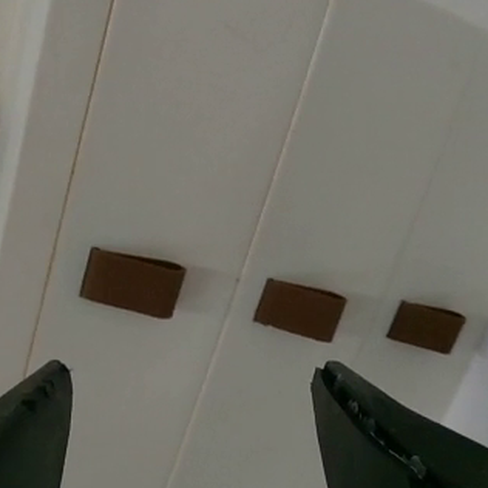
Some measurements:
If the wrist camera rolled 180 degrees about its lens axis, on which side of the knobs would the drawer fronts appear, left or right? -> left
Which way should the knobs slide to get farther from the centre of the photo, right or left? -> left
